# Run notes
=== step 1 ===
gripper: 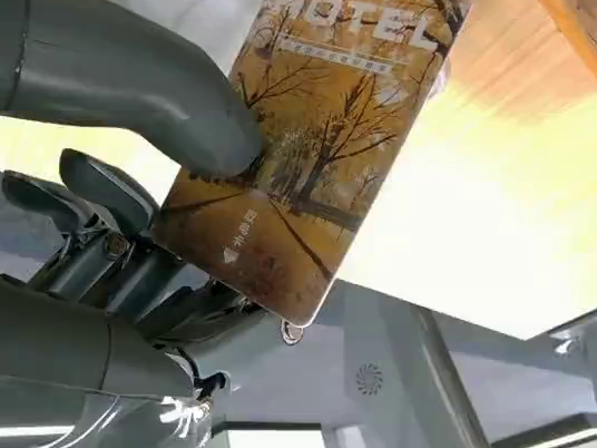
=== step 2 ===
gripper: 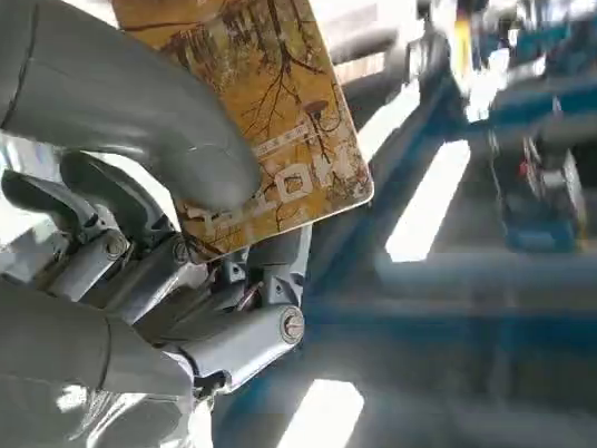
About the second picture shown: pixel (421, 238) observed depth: 111.6 in
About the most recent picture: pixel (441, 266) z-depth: 98.6 in
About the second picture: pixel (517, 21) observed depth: 73.7 in
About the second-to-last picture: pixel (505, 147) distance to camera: 11.1 in
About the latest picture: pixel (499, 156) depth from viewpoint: 83.0 in
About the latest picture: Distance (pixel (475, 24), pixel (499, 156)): 22.7 in
